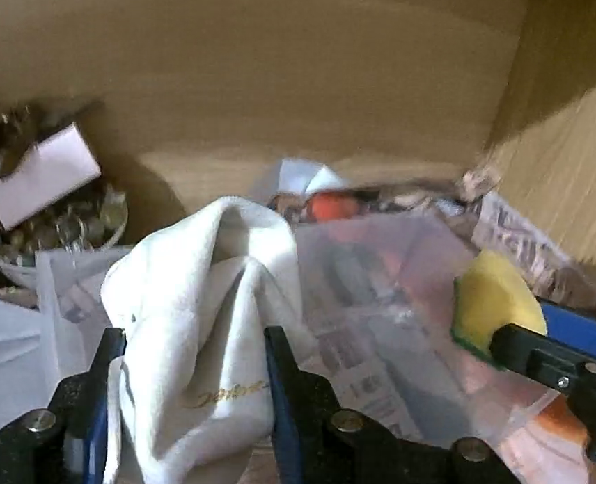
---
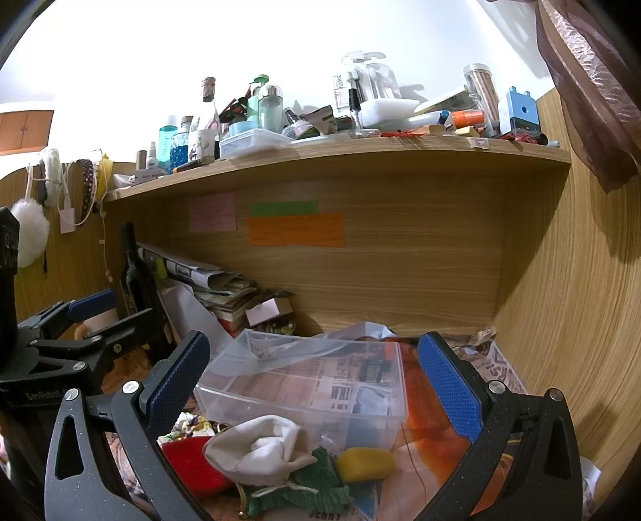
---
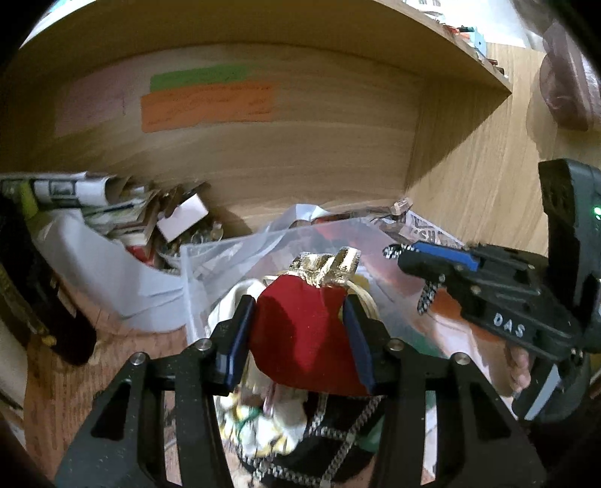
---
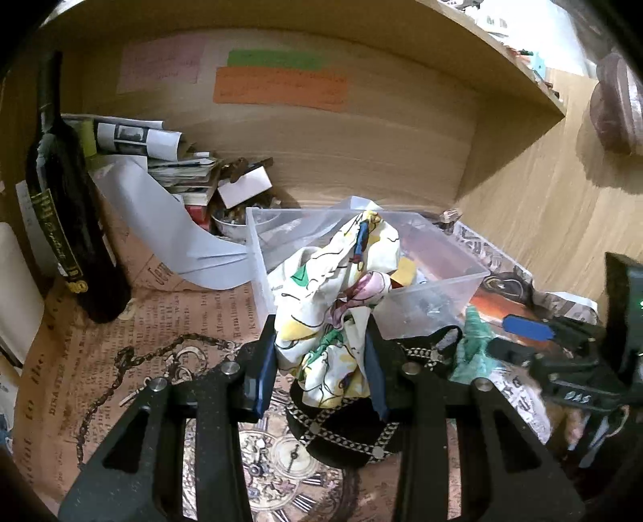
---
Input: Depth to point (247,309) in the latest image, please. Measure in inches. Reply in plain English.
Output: That's 9.7 inches.
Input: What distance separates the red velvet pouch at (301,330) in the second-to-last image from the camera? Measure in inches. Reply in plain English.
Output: Its depth is about 4.3 inches.
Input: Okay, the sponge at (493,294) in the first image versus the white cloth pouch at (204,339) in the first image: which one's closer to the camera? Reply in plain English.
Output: The white cloth pouch.
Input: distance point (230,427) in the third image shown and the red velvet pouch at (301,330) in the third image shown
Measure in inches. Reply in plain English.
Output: I'd say 3.7 inches.
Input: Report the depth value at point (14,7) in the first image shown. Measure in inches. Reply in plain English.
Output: 7.9 inches from the camera.
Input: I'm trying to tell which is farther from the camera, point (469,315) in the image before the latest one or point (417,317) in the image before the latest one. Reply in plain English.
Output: It's point (417,317) in the image before the latest one.
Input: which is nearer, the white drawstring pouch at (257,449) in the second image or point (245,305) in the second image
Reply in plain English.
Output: The nearer one is the white drawstring pouch at (257,449) in the second image.
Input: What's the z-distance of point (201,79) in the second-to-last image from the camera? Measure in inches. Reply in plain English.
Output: 9.7 inches.
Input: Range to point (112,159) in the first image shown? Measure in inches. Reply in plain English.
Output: About 12.0 inches.
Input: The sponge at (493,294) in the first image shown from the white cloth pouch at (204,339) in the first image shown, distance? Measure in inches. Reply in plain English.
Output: 5.2 inches or so.
